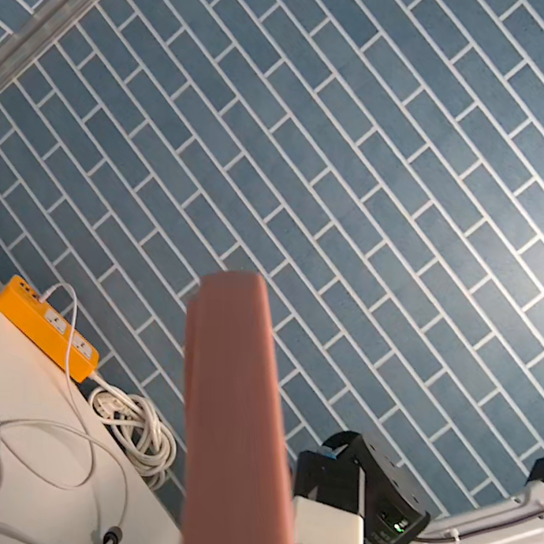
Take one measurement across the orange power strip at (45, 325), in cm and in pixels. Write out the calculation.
Actual span ≈ 15.6 cm
Edge pixels: (5, 287), (93, 371)
Span in the image = sqrt((93 - 5)^2 + (371 - 287)^2) = 122 px
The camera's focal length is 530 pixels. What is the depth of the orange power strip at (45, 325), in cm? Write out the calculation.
Depth = focal length * actual span / span in the image = 530 * 15.6 / 122 = 67.8 cm
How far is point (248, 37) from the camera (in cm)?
75.0
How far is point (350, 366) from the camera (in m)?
0.754
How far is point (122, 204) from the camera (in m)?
0.777
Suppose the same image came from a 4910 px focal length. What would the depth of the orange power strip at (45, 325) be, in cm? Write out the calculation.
Depth = focal length * actual span / span in the image = 4910 * 15.6 / 122 = 627.8 cm
